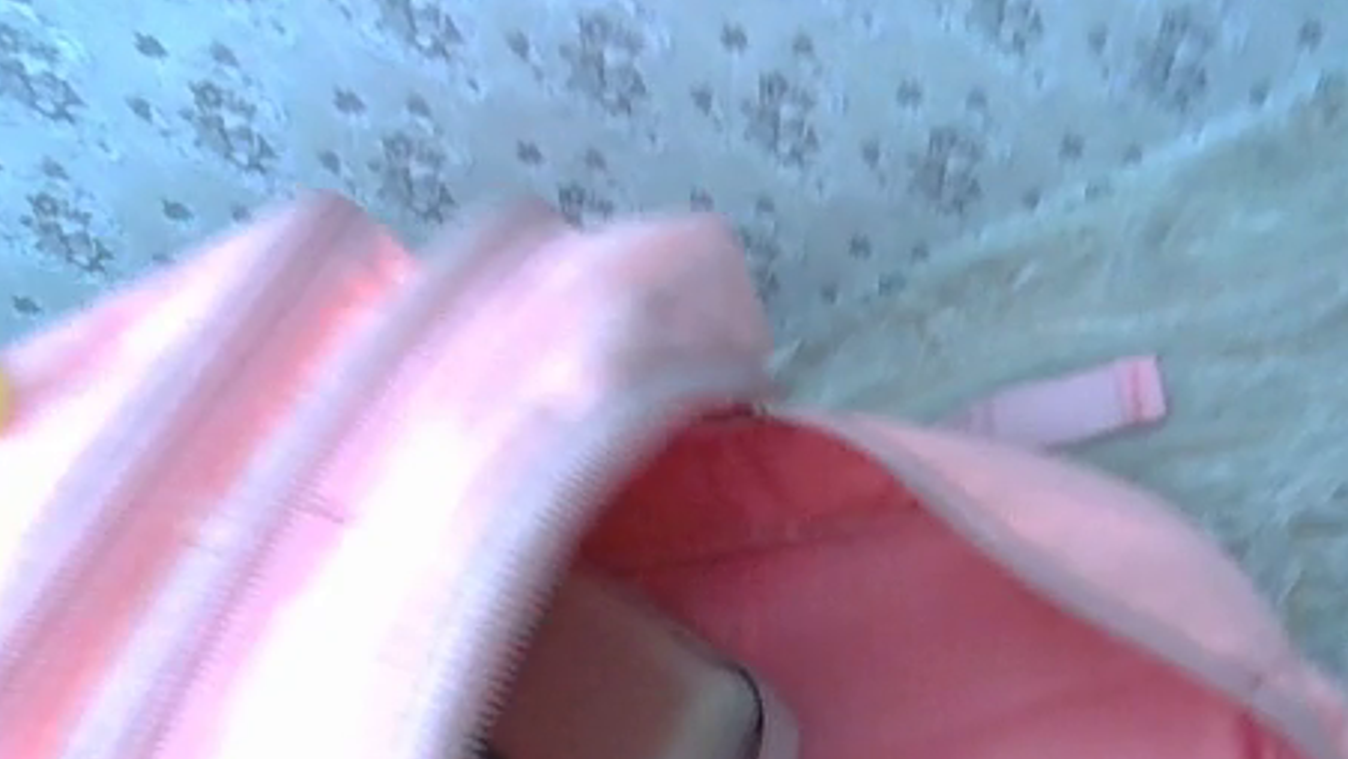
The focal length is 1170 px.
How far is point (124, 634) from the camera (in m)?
0.185
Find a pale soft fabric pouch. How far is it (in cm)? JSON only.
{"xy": [165, 661], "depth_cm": 18.1}
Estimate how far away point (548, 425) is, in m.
0.178
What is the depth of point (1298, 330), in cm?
45.3
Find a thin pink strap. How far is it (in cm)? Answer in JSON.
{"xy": [1077, 407], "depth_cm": 48.5}
